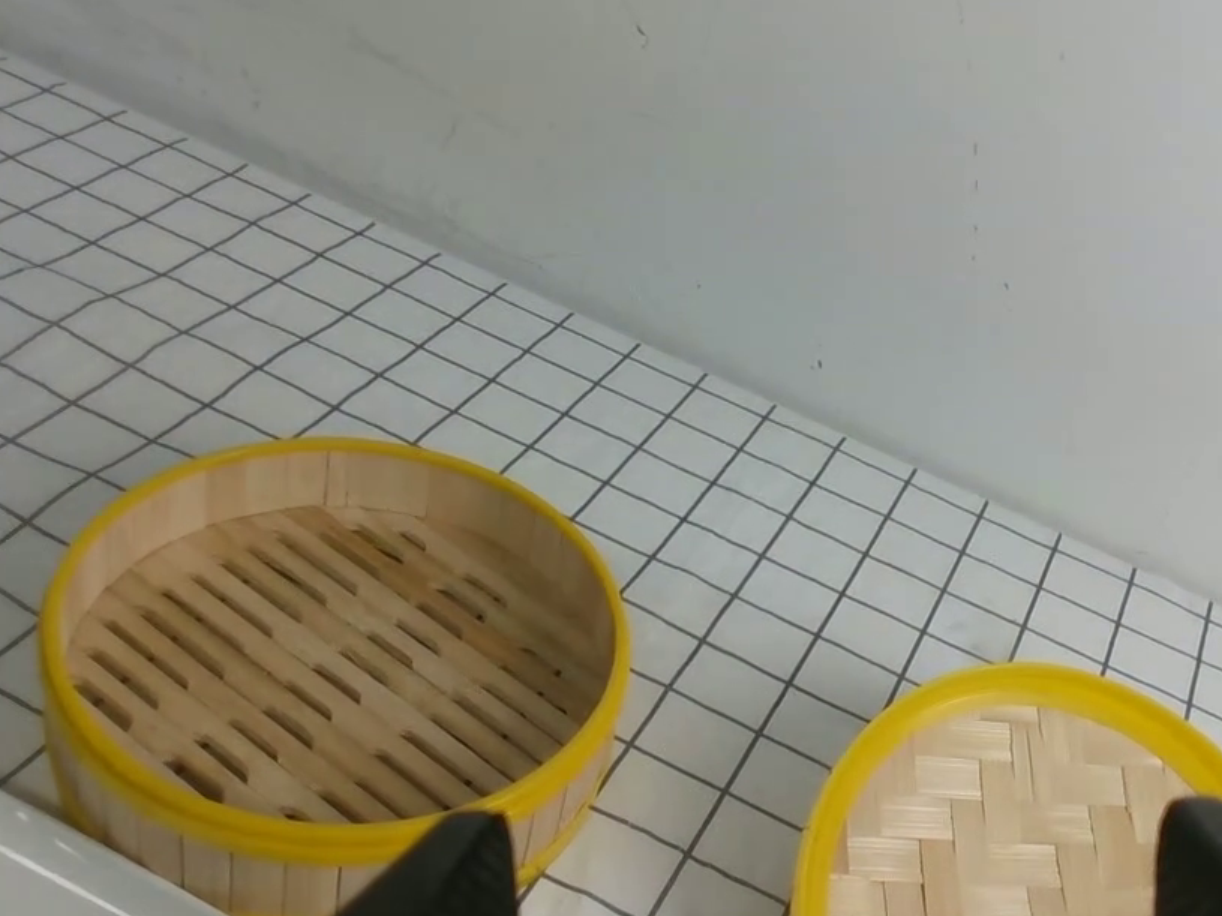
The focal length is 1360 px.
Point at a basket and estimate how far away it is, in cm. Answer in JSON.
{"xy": [333, 634], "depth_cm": 58.8}
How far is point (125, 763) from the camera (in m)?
0.470
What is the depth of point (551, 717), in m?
0.582
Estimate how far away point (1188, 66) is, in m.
0.665
